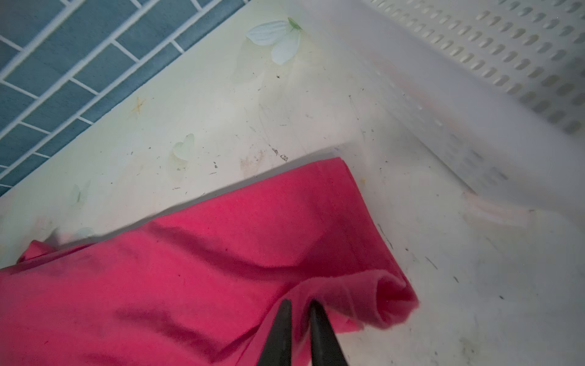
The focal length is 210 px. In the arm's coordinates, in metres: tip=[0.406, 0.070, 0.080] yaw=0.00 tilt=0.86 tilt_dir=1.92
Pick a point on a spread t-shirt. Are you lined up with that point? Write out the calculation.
Spread t-shirt: pixel (189, 269)
Where the gripper would land if lowered vertically: (297, 306)
Error right in the image ≈ -0.119 m
Error up in the image ≈ 0.015 m
Image right, in the arm's axes = (cos(yaw), sin(yaw)) = (cos(0.00), sin(0.00)) = (1.000, 0.000)
Image up, in the arm's axes = (-sin(yaw), cos(yaw)) = (0.000, 1.000)
Move = error right × image right + error up × image up = -0.119 × (1.000, 0.000) + 0.015 × (0.000, 1.000) = (-0.119, 0.015) m
New position = tip + move = (0.406, 0.070) + (-0.119, 0.015) = (0.287, 0.085) m
Distance to move = √((-0.119)² + 0.015²) = 0.120 m
Lined up (within 0.02 m)? 0.120 ≥ 0.02, so no
